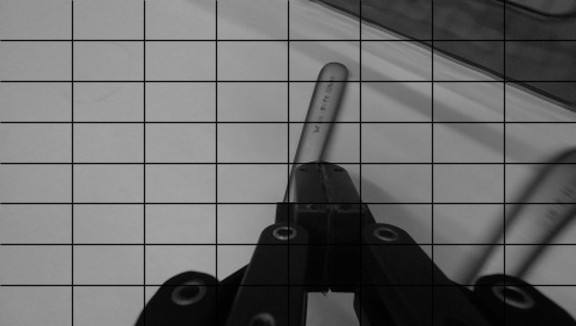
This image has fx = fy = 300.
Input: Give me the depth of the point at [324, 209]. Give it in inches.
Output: 2.9
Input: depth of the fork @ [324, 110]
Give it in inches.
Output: 5.0
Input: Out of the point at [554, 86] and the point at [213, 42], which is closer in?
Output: point at [554, 86]
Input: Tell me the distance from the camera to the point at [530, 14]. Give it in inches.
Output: 3.8
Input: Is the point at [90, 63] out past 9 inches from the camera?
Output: no
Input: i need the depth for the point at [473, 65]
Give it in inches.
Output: 4.9
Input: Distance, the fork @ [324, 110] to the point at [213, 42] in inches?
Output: 2.8
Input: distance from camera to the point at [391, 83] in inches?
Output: 5.1
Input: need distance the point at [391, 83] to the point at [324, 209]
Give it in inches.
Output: 3.2
